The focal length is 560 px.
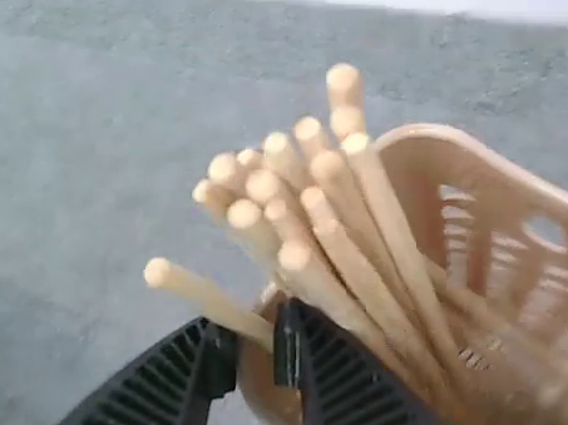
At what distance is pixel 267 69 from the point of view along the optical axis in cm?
38.5

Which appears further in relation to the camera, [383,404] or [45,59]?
[45,59]

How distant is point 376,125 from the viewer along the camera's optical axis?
34.9cm

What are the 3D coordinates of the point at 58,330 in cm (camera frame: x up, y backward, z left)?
(-5.9, -28.8, 11.3)

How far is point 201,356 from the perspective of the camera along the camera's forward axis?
10.8 centimetres

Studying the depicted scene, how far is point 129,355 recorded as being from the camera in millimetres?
278

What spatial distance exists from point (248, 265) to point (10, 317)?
0.12 m

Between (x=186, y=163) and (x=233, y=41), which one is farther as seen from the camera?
(x=233, y=41)

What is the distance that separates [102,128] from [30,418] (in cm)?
17.9

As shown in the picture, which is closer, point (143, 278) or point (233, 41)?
point (143, 278)

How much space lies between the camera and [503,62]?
38.2 centimetres

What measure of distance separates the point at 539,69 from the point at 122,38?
0.958ft

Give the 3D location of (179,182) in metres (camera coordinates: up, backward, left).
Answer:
(0.018, -0.336, 0.062)

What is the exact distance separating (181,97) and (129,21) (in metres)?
0.09

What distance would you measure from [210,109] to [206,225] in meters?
0.09

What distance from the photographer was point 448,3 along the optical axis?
441 mm

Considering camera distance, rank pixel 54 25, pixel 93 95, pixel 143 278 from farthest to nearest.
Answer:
pixel 54 25 > pixel 93 95 > pixel 143 278

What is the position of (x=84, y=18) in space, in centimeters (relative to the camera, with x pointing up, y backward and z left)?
(14.6, -42.8, 14.9)

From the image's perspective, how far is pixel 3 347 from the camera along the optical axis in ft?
0.94

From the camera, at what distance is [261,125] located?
35.6 centimetres

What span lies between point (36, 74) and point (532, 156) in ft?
1.08

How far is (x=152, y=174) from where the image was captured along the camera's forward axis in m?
0.34

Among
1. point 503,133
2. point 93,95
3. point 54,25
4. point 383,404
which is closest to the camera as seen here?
point 383,404
